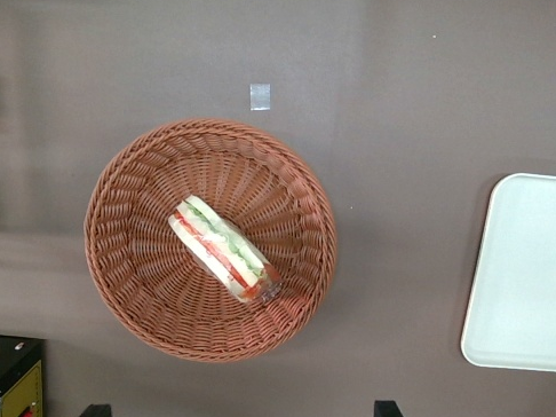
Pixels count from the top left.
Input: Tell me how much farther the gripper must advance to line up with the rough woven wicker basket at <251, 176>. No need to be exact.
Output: 40 cm
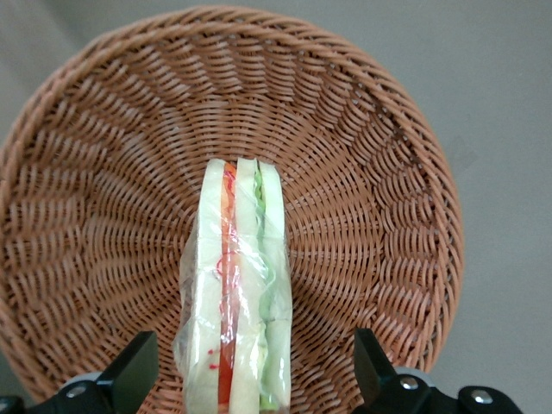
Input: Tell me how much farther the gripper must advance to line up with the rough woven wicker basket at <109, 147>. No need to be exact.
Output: 9 cm
